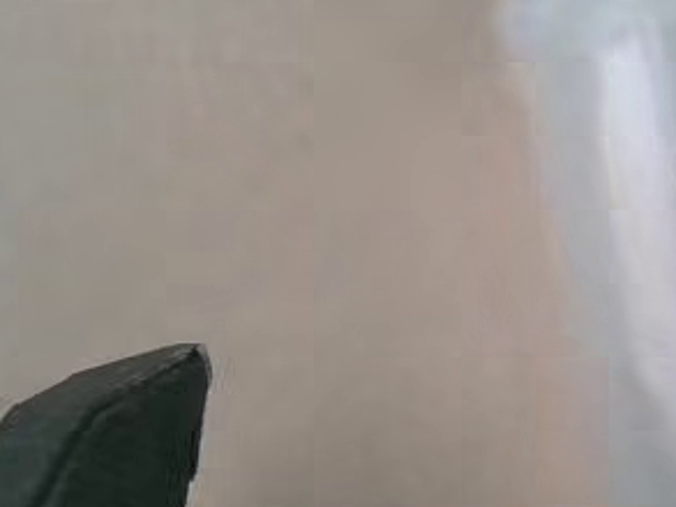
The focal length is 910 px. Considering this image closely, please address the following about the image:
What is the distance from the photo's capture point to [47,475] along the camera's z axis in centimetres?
6.7

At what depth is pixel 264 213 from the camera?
0.128 m

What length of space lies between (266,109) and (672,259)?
0.203 feet

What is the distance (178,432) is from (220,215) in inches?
1.74

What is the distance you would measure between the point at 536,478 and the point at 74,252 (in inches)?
2.61

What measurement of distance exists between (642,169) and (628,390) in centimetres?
2.7

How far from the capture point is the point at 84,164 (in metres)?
0.129

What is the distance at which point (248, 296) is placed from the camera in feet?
0.399

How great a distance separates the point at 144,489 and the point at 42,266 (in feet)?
0.163

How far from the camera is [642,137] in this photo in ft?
0.363

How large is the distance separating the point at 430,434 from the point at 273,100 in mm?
54

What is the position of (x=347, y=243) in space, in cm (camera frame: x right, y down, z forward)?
(0.2, -0.1, 12.6)

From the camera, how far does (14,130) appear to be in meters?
0.130

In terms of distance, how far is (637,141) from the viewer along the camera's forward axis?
11.1 centimetres

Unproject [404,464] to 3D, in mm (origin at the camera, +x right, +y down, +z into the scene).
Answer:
(8, 26, 111)

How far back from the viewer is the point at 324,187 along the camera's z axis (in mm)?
130

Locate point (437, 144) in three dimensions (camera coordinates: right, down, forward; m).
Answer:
(0.015, -0.016, 0.133)

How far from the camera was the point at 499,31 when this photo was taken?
0.462 ft
